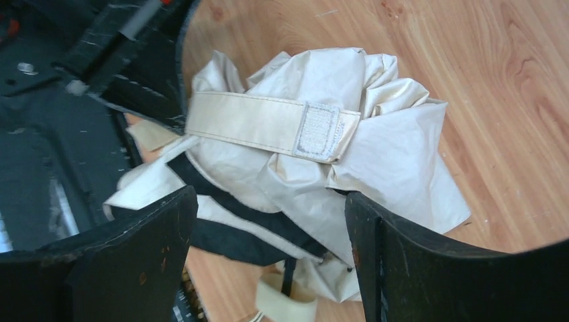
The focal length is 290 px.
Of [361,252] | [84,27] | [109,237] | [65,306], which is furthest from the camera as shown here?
[84,27]

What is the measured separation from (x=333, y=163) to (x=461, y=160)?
0.185 m

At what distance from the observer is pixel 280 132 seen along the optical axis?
0.151m

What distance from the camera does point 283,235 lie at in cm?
19.4

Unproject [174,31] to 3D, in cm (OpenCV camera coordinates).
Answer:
(-6.9, -8.2, 18.3)

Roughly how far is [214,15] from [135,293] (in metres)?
0.260

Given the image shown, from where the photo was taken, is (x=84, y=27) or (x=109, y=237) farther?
(x=84, y=27)

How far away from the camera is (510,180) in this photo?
0.857 feet

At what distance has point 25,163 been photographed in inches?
9.91

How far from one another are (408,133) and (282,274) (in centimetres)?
15.7

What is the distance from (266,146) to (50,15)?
0.140 m

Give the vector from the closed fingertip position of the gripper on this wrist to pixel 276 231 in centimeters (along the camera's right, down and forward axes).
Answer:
(0.3, 3.1, 4.4)

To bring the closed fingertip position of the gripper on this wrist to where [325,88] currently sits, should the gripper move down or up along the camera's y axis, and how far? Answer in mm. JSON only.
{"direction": "up", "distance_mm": 54}

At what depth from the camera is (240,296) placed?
245 millimetres

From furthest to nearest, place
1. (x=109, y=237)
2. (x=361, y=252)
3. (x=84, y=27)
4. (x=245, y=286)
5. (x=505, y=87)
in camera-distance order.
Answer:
(x=505, y=87)
(x=245, y=286)
(x=84, y=27)
(x=361, y=252)
(x=109, y=237)

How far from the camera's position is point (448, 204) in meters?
0.248

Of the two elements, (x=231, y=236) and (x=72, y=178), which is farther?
(x=72, y=178)

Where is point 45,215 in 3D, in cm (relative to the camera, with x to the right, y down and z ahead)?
(-20.5, 4.9, 24.6)

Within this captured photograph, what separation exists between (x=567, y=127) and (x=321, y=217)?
0.278 m

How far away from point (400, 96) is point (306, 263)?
0.151m

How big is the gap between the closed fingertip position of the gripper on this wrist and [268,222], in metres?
0.051

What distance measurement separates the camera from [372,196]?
143mm

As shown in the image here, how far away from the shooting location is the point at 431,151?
0.151 meters

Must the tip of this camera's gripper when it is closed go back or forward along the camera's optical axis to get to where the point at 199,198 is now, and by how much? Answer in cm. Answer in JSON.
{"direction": "forward", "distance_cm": 5.1}

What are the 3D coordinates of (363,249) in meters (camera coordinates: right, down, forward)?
(0.033, 0.036, 0.114)

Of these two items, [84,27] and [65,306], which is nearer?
[65,306]

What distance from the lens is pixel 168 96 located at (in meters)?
0.220
